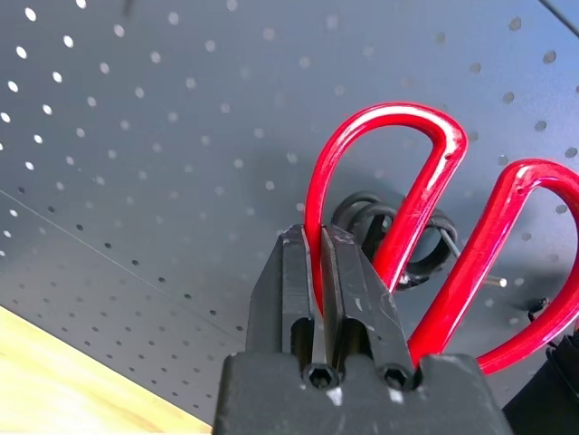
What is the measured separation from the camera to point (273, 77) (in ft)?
0.66

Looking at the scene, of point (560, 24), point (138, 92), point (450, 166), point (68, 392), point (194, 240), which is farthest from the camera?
point (68, 392)

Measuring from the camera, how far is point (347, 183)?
224mm

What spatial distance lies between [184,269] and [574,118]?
265 millimetres

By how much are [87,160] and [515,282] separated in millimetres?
301

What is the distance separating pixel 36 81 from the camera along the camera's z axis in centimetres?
22.4

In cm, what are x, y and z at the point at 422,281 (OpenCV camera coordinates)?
(8.0, 3.7, 21.1)

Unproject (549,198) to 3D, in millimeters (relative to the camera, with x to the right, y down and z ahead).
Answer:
(156, -12, 211)

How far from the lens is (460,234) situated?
0.751ft

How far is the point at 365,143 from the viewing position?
8.32 inches

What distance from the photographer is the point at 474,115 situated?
196mm

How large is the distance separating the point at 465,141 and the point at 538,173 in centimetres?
2.3

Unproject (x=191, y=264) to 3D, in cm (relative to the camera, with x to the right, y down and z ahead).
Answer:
(-7.3, 3.5, 27.1)

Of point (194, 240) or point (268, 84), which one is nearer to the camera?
point (268, 84)

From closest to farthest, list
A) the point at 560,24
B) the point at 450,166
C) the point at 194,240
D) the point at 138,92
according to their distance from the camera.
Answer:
the point at 450,166, the point at 560,24, the point at 138,92, the point at 194,240

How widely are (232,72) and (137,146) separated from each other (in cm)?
8.1

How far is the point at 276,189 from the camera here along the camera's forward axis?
233 mm

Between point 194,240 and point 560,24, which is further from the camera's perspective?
point 194,240

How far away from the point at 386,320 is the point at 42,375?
1.147 ft

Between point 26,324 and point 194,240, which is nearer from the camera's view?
point 194,240

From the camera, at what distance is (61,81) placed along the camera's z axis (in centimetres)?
22.1

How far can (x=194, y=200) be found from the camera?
0.25m

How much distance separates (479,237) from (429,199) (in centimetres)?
1.8
